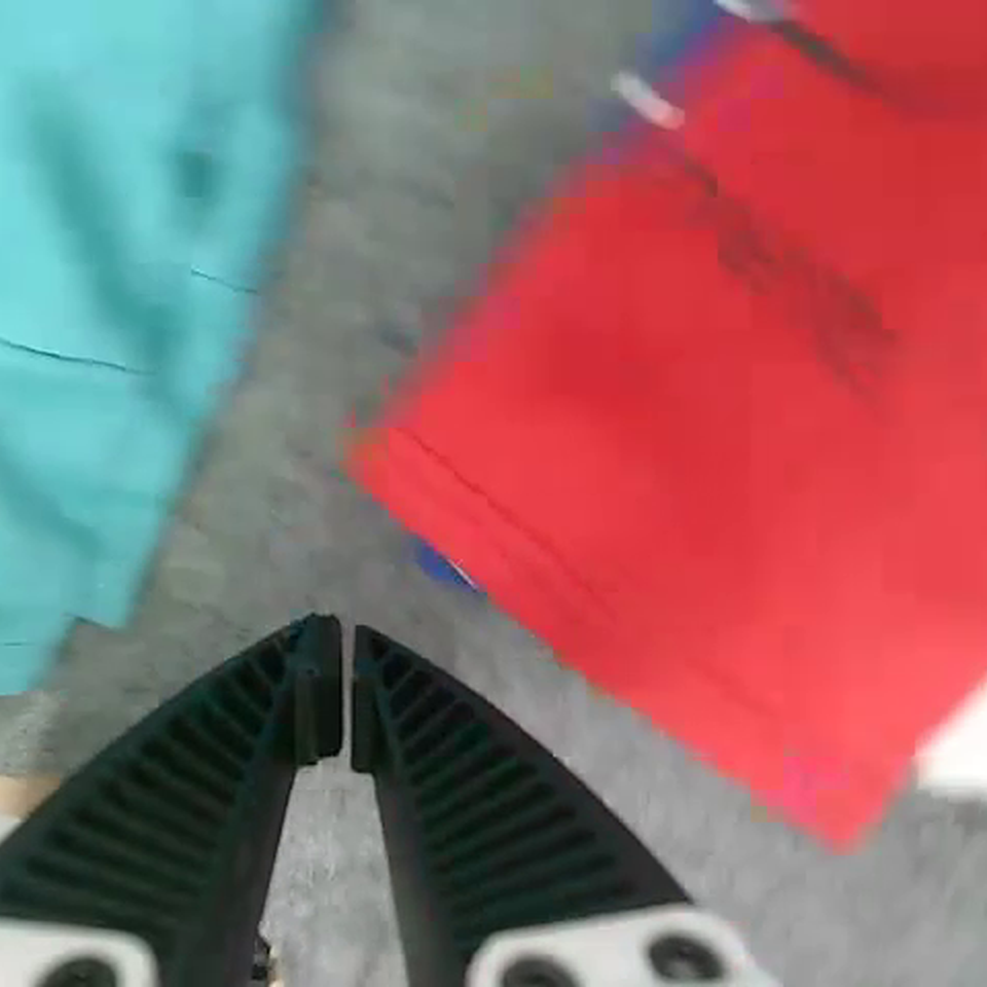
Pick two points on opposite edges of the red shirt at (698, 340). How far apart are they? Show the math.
Physical size ≈ 13.5 cm
Edge pixels: (698, 52), (698, 751)
Size in pixels = 751 - 52 = 699 px
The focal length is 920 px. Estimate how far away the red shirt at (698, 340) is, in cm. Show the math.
Depth = focal length * physical size / size in pixels = 920 * 13.5 / 699 = 17.8 cm
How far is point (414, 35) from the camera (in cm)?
20.3
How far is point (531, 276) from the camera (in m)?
0.181
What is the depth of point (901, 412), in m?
0.176
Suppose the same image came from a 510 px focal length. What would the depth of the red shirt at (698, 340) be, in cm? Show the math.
Depth = focal length * physical size / size in pixels = 510 * 13.5 / 699 = 9.8 cm
